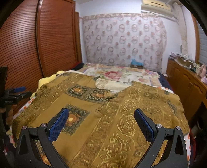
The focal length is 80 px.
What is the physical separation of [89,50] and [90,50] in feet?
0.104

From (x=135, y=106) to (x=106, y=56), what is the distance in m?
2.027

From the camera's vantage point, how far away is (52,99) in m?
0.269

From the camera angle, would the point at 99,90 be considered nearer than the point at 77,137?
No

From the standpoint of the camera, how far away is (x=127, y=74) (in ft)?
3.751

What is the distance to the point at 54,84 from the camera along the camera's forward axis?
0.336 metres

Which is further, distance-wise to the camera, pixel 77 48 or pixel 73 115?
pixel 77 48

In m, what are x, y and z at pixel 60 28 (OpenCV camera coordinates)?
(-0.572, -0.810, 0.804)

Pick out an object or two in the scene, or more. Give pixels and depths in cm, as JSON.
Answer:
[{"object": "bed", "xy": [116, 75], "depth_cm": 114.1}]

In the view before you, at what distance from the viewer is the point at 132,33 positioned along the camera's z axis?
153.0 cm

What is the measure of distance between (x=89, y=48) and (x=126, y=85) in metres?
2.096

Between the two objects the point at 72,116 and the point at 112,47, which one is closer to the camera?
the point at 72,116

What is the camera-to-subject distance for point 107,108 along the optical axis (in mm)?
235

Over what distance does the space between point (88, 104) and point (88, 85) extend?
0.120 meters

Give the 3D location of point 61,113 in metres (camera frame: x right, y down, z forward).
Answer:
(-0.049, 0.034, 0.085)

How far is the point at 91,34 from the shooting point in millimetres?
1860

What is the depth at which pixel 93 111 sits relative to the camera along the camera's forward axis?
22.6 centimetres

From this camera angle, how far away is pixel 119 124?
0.606ft
